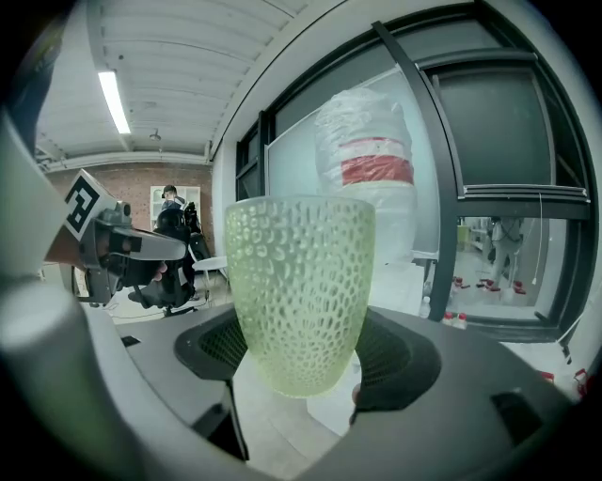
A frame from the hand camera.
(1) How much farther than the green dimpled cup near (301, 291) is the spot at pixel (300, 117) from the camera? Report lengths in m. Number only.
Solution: 1.21
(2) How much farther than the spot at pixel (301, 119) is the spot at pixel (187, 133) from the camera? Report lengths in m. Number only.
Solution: 0.80
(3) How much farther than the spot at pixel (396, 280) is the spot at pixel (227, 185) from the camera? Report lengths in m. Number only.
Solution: 2.00
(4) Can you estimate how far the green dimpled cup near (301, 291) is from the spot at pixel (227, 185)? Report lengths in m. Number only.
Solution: 2.76
